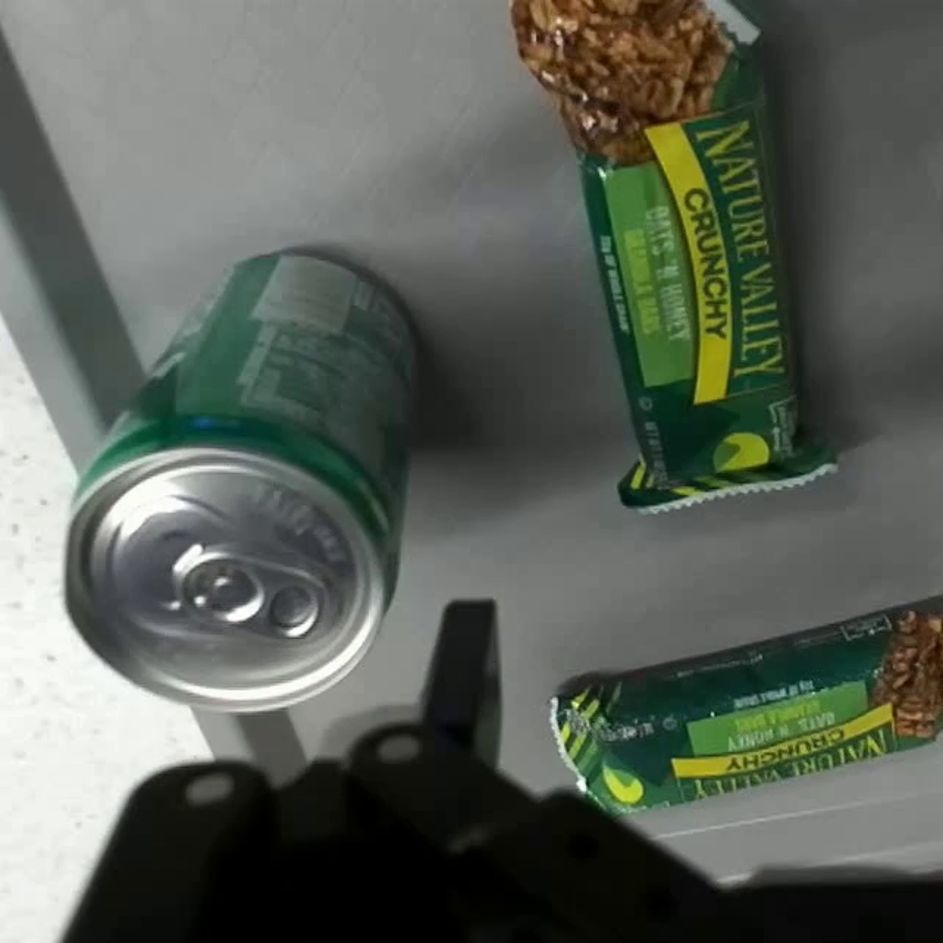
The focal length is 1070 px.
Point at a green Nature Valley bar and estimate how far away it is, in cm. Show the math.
Position in the image: (780, 719)
Edges: (771, 638), (802, 775)
Size in pixels = √((802 − 771)² + (775 − 638)²) = 140 px
Actual size ≈ 4.3 cm
Depth = focal length × actual size ÷ size in pixels = 1070 × 4.3 ÷ 140 = 32.9 cm
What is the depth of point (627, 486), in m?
0.283
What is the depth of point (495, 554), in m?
0.307
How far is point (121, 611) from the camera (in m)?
0.184
